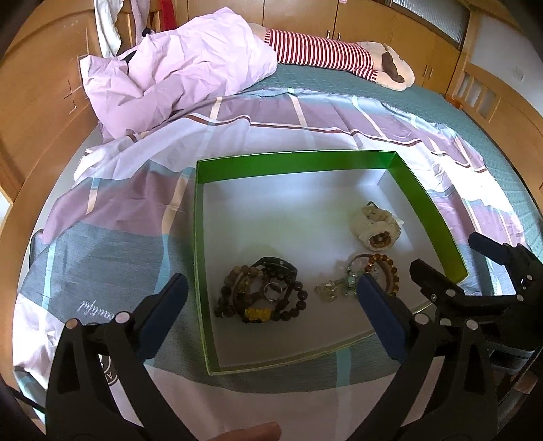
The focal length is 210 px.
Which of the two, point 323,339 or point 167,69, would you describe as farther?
point 167,69

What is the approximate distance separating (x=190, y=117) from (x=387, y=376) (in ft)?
1.694

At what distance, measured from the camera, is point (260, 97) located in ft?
1.520

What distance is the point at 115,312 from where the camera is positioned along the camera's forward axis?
0.172m

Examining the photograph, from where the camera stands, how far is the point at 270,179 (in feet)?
0.844

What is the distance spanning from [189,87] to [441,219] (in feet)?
1.708

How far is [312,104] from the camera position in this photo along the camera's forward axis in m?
0.463

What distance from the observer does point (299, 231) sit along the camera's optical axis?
253mm

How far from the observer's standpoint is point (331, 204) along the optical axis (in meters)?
0.280

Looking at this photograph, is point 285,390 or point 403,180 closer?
point 285,390

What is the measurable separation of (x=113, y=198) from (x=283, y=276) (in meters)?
0.261

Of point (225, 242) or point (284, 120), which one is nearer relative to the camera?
point (225, 242)

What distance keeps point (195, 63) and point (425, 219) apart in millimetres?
564

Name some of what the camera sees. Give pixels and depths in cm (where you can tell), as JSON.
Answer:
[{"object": "amber bead bracelet", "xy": [387, 269]}, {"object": "crumpled lilac duvet", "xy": [183, 75], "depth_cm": 37.6}, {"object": "green box", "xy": [295, 164], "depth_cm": 24.5}, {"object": "cream watch", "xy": [374, 226], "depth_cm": 22.2}]

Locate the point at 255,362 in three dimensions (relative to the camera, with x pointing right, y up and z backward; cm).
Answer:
(-1.5, -14.1, -16.5)

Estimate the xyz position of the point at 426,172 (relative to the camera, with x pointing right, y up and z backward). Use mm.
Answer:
(335, 95, -353)

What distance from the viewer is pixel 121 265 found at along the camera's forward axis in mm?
206

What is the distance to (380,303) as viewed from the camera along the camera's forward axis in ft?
0.246
